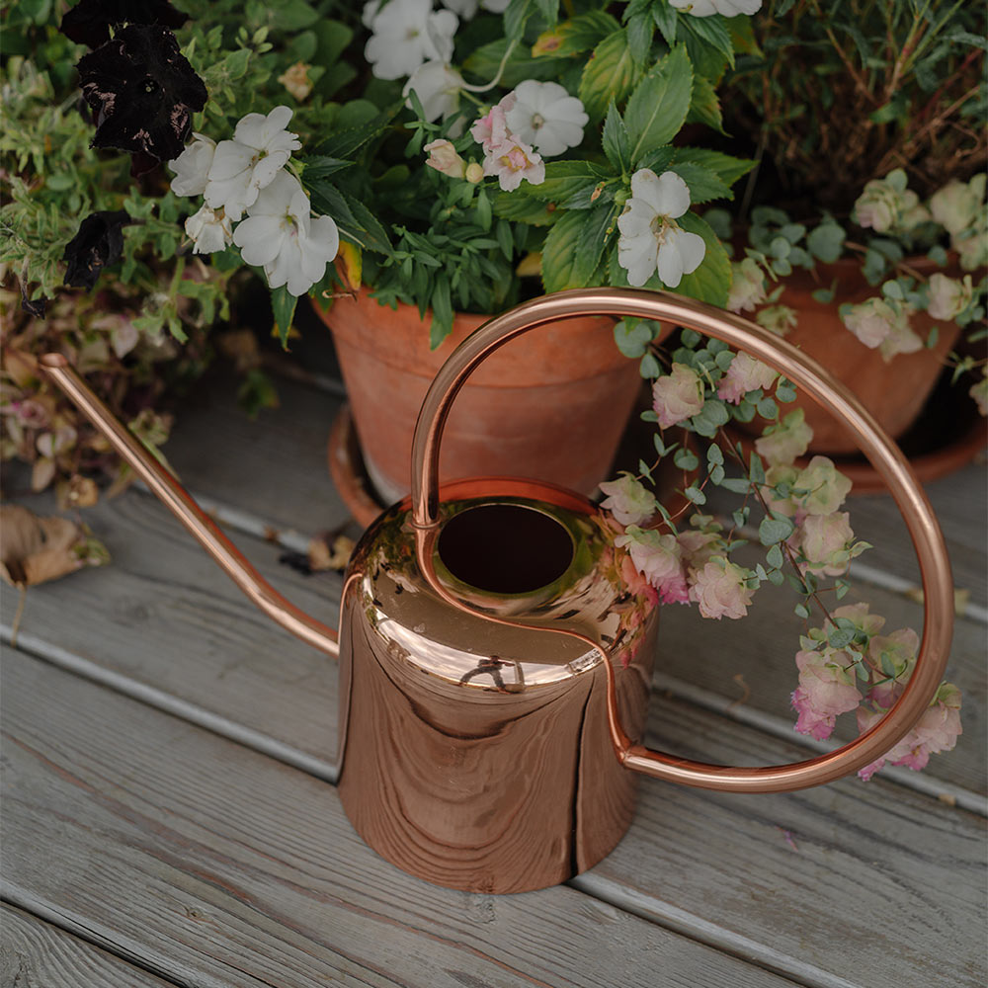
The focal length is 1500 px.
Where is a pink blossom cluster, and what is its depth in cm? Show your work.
Location: (881, 693)
Opposite edges: (804, 641), (952, 746)
Span in the image = sqrt((952 - 804)^2 + (746 - 641)^2) = 181 px
Real span: about 7.0 cm
Depth = focal length * real span / span in the image = 1500 * 7.0 / 181 = 58.0 cm
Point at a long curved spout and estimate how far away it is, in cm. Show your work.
Location: (189, 511)
Opposite edges: (43, 357), (334, 656)
Span in the image = sqrt((334 - 43)^2 + (656 - 357)^2) = 417 px
Real span: about 18.1 cm
Depth = focal length * real span / span in the image = 1500 * 18.1 / 417 = 65.1 cm
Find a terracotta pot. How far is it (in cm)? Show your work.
Location: (494, 408)
Opposite edges: (343, 375), (627, 417)
Span in the image = sqrt((627 - 343)^2 + (417 - 375)^2) = 287 px
Real span: about 13.6 cm
Depth = focal length * real span / span in the image = 1500 * 13.6 / 287 = 71.1 cm
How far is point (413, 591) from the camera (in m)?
0.594
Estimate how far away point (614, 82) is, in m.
0.620
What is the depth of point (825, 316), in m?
0.766
